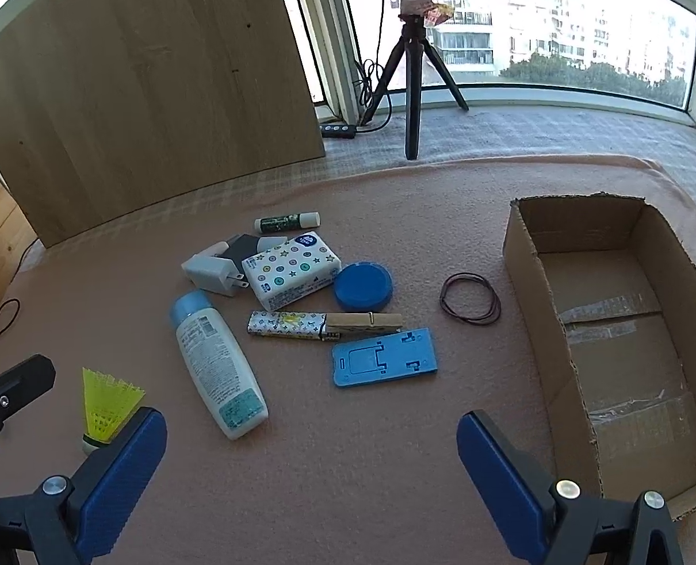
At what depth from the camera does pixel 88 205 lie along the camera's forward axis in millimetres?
460

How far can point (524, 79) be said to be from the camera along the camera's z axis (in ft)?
1.70

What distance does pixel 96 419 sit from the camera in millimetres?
230

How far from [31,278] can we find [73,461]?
0.41m

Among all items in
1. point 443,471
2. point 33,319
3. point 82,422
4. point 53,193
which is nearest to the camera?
point 443,471

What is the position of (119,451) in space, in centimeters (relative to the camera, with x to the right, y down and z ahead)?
(-5.9, 4.3, 7.0)

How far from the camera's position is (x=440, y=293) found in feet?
0.97

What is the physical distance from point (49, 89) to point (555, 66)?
843 millimetres

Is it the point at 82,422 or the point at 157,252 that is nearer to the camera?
the point at 82,422

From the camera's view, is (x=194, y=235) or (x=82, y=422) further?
(x=194, y=235)

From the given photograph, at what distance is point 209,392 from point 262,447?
5.8 cm

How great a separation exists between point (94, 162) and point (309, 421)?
490 millimetres

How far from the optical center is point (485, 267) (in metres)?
0.30

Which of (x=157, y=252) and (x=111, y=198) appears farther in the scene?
(x=111, y=198)

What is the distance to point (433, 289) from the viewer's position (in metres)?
0.30

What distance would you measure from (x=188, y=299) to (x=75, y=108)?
14.61 inches

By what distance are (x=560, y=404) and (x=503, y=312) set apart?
99 millimetres

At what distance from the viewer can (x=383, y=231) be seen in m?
0.35

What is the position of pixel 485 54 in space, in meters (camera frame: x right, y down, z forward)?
(0.247, -0.396, 0.491)

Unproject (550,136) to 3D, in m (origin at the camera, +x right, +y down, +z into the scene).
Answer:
(0.313, -0.226, 0.448)

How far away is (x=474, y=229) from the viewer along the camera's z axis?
0.34 metres

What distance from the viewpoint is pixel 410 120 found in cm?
41.4

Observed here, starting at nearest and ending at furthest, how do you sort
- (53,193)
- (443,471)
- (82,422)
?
1. (443,471)
2. (82,422)
3. (53,193)
